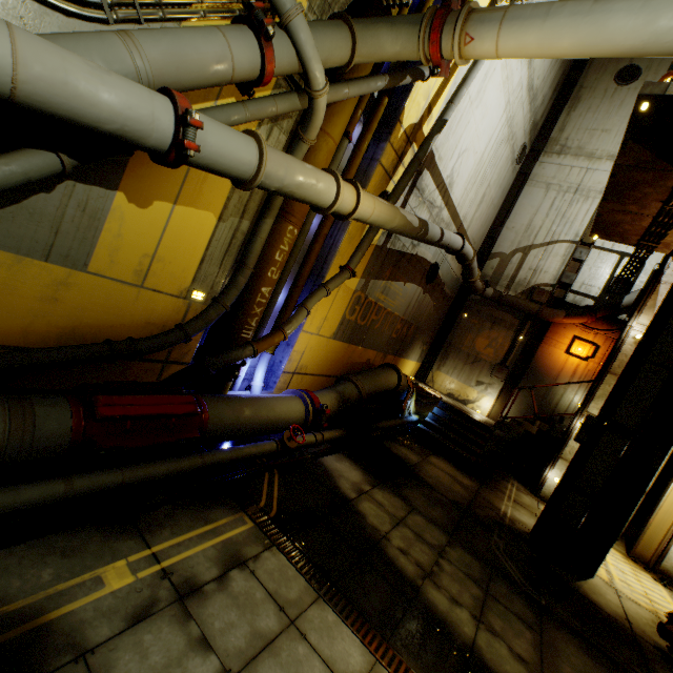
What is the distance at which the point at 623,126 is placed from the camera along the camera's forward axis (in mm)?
13172

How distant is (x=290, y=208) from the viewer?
5.66 metres

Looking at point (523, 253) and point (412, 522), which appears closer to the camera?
point (412, 522)

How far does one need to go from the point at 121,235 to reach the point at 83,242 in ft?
1.33

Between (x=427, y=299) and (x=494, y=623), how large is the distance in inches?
392

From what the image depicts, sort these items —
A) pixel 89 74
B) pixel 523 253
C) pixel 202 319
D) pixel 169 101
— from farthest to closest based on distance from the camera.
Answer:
pixel 523 253 > pixel 202 319 > pixel 169 101 > pixel 89 74

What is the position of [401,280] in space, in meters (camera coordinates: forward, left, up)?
(10.43, -2.00, 1.74)

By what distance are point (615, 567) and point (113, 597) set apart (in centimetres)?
1067

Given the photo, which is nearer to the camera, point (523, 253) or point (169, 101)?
point (169, 101)

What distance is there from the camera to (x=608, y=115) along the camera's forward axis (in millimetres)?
13477

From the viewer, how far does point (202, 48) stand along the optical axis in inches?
130

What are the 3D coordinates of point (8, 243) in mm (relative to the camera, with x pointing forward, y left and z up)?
(3375, 3285, 933)

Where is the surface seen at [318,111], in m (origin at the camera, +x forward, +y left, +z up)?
(4.64, 0.25, 3.10)

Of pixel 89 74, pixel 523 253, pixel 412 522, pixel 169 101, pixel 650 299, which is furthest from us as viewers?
pixel 523 253

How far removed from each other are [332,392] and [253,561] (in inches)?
177

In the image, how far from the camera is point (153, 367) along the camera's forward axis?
518 centimetres

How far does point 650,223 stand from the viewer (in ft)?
28.6

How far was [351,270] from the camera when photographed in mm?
7406

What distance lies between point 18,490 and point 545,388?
49.3ft

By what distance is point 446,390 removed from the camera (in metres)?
15.1

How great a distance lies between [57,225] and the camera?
142 inches

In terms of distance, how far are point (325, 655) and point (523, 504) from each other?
337 inches

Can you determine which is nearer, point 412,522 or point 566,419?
point 412,522
